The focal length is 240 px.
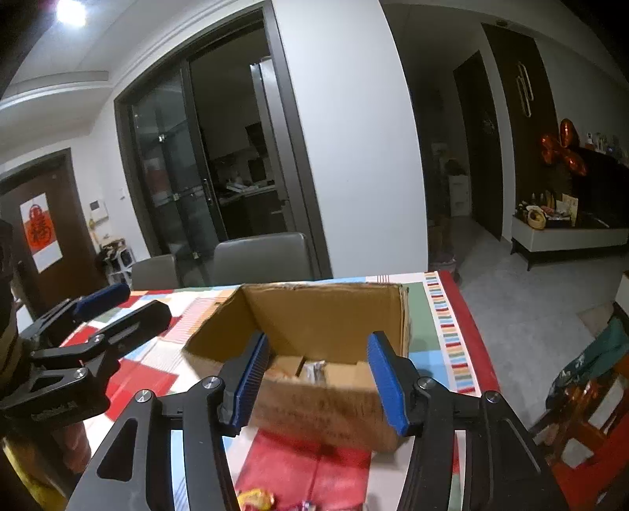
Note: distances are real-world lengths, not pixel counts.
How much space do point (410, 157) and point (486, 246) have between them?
1655mm

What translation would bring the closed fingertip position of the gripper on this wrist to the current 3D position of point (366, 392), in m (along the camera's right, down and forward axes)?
(0.033, 0.051, 0.026)

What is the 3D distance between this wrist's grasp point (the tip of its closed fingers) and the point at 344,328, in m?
0.20

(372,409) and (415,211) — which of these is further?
(415,211)

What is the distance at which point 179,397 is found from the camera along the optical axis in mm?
66

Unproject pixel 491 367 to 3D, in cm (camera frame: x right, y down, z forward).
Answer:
(25.9, 14.4, 27.2)

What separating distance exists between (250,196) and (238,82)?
6.077 ft

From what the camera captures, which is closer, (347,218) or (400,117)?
(400,117)

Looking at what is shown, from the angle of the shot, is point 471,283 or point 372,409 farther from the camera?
point 471,283

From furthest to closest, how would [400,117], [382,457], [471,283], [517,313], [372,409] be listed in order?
[471,283]
[517,313]
[400,117]
[382,457]
[372,409]

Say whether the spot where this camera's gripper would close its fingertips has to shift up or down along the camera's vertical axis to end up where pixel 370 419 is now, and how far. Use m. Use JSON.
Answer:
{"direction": "down", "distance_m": 0.090}

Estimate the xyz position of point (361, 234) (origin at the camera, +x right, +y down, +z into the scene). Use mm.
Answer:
(250, -209, 1361)

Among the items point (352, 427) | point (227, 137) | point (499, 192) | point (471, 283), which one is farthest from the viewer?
point (227, 137)

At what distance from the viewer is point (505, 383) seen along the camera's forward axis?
832mm

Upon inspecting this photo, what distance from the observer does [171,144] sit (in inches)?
54.78

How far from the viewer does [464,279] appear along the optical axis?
67.03 inches

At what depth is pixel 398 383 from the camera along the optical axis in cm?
7.8

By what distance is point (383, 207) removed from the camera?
1265 millimetres

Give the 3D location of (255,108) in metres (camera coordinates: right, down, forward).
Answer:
(-0.917, -2.390, 2.906)

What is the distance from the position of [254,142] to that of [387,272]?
3.00 m

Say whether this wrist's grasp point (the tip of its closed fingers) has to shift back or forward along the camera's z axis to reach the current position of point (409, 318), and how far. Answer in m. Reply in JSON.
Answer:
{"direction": "forward", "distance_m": 0.085}

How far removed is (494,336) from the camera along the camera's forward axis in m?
1.11

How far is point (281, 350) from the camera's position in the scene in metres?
0.39

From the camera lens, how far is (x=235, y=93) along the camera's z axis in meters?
2.78

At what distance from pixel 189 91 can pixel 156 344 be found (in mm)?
1670

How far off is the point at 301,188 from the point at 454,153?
2767 mm

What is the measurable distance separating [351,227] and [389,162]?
0.43m
